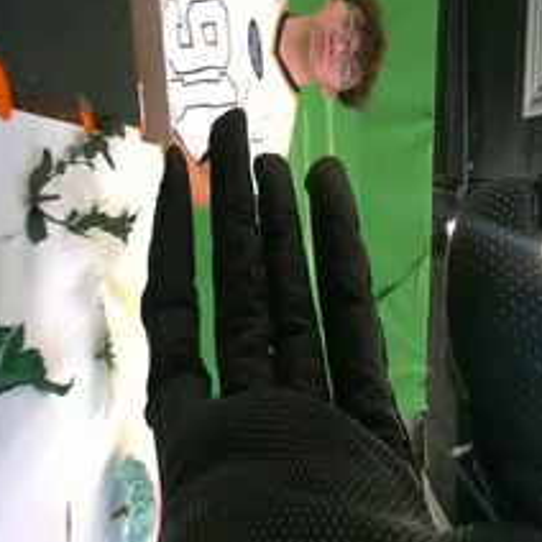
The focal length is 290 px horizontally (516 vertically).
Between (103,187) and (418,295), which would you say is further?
(418,295)

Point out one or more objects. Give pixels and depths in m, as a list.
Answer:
- pale blue-green bloom (134, 502): 0.221 m

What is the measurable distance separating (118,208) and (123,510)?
0.155 meters

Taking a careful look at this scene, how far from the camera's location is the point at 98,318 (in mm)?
235

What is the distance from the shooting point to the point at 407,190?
152.9cm

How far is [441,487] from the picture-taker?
3289mm

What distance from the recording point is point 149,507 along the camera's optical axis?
0.745ft

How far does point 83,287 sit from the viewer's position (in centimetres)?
21.8

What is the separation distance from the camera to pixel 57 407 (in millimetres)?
184

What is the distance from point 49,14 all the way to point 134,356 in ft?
0.580

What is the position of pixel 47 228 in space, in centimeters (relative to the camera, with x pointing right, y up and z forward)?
(-14.4, 1.5, 18.5)

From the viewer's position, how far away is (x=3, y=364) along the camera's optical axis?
0.487ft

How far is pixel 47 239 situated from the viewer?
0.185 metres

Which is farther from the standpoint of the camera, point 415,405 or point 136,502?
point 415,405

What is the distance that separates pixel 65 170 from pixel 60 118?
0.020 metres

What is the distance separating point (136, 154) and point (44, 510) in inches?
8.87

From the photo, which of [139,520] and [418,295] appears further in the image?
[418,295]

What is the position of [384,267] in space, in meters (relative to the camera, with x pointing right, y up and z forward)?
(0.607, 0.012, 1.536)
